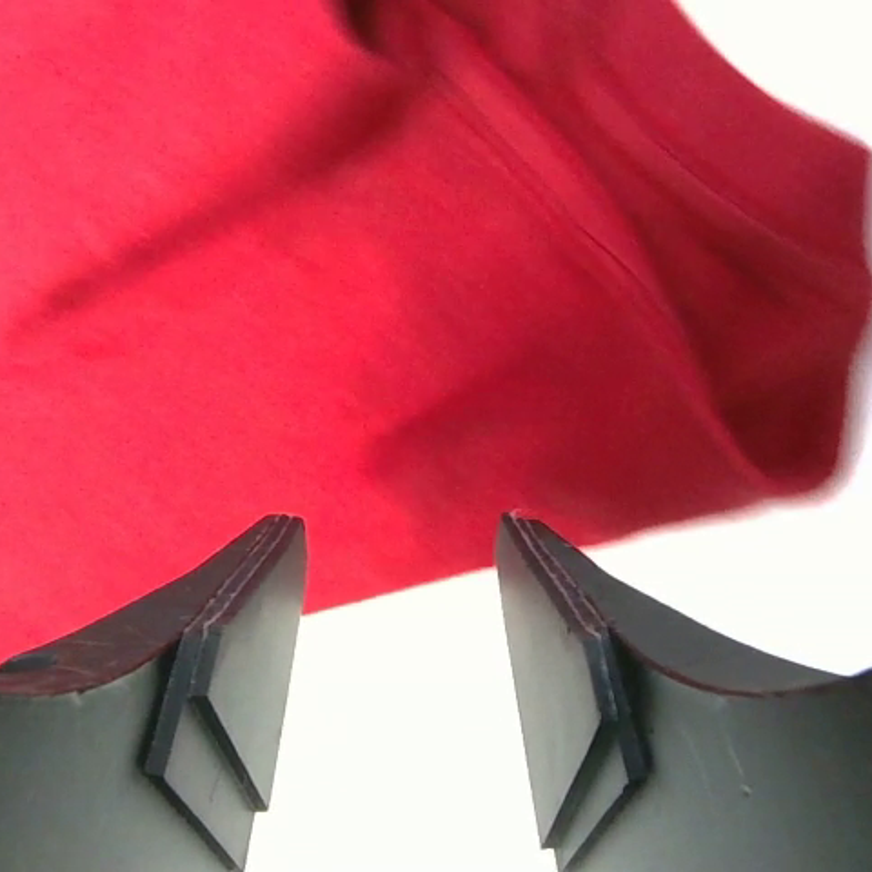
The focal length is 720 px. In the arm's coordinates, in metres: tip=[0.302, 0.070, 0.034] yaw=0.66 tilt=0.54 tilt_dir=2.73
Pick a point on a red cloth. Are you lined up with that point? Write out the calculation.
Red cloth: pixel (180, 271)
Where the gripper would land: (420, 469)
Gap right in the picture ≈ -0.061 m
Gap up in the picture ≈ 0.044 m
Picture right, in the arm's axes = (cos(yaw), sin(yaw)) = (cos(0.66), sin(0.66)) = (0.790, 0.613)
Picture up, in the arm's axes = (-sin(yaw), cos(yaw)) = (-0.613, 0.790)
Move = gap right × picture right + gap up × picture up = -0.061 × (0.790, 0.613) + 0.044 × (-0.613, 0.790) = (-0.075, -0.003) m
Target = tip + move = (0.302, 0.070) + (-0.075, -0.003) = (0.227, 0.067) m
Distance to move = √((-0.075)² + (-0.003)²) = 0.075 m
Lined up (within 0.02 m)? 0.075 ≥ 0.02, so no
